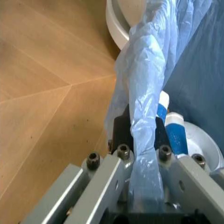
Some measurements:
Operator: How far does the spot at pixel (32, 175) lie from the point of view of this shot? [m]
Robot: 0.387 meters.
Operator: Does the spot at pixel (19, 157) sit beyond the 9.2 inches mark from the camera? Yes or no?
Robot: Yes.
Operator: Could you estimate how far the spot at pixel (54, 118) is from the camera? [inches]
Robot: 17.6 inches.
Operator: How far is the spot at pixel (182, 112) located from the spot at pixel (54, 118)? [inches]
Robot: 13.7 inches.
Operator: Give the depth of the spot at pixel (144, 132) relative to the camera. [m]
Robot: 0.093 meters.
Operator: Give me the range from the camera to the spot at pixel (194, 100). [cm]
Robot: 22.5 centimeters.
